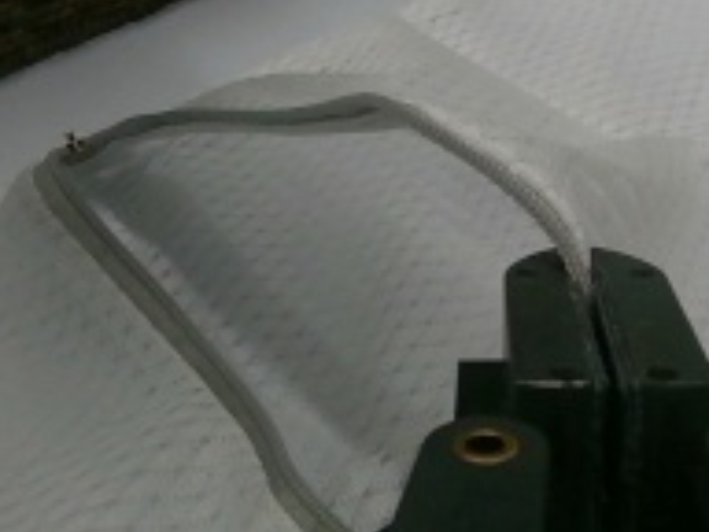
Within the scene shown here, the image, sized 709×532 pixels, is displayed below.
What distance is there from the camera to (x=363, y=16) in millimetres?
286

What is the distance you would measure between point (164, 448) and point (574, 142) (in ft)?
0.426

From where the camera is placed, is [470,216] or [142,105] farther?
[142,105]

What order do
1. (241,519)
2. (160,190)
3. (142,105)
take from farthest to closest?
1. (142,105)
2. (160,190)
3. (241,519)

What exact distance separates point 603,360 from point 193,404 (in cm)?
11.2

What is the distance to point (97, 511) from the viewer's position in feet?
0.541

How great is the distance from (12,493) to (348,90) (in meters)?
0.142

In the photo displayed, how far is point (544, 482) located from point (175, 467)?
0.117 metres

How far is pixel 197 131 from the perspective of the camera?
24.6 centimetres

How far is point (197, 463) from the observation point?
168 mm

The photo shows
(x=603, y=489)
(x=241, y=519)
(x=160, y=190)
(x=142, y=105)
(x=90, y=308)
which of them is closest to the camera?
(x=603, y=489)

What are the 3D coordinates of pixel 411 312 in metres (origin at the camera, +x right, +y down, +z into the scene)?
(0.014, 0.011, 0.187)

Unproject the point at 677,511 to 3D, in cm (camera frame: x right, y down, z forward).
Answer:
(3.2, 2.4, 7.4)

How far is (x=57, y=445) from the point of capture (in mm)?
178

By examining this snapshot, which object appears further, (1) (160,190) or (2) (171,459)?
(1) (160,190)

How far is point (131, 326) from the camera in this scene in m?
0.196

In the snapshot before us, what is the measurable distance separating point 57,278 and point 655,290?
0.517ft

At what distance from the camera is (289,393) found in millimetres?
178

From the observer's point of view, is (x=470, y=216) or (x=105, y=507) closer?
(x=105, y=507)

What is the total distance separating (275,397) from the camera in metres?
0.177

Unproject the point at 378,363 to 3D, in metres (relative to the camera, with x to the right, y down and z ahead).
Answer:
(0.006, 0.021, 0.178)

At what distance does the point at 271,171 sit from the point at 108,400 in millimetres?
78

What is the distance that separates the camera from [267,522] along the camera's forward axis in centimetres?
15.5
